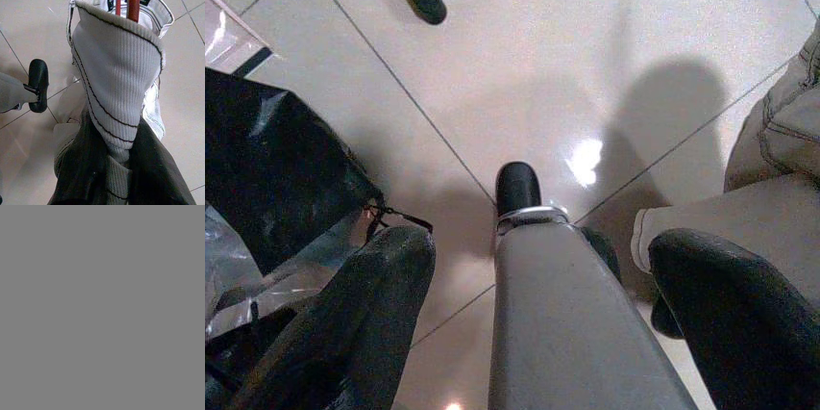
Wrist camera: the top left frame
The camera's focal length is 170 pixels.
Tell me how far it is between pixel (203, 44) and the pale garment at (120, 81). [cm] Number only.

64.9

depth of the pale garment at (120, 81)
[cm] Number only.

5.7

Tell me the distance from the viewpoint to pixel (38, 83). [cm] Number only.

60.2

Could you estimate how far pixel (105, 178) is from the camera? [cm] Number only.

6.1

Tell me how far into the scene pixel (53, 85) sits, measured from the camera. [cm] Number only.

63.1

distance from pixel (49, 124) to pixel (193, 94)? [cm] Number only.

53.9

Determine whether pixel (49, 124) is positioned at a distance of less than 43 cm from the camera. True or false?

false

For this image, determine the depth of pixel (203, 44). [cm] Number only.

58.1

